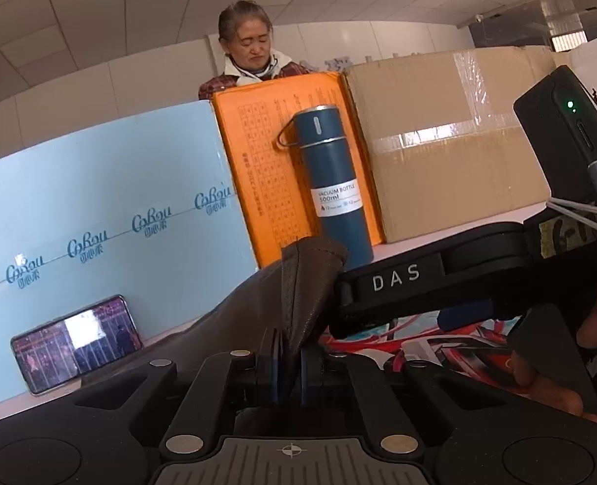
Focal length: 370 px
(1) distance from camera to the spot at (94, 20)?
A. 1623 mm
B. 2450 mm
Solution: B
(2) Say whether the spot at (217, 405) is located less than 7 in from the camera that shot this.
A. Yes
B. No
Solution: A
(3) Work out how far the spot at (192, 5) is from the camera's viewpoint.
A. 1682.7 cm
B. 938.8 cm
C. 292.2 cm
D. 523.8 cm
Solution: C
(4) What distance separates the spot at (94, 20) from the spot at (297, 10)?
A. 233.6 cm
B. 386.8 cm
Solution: A
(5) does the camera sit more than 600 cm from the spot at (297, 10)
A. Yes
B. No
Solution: B
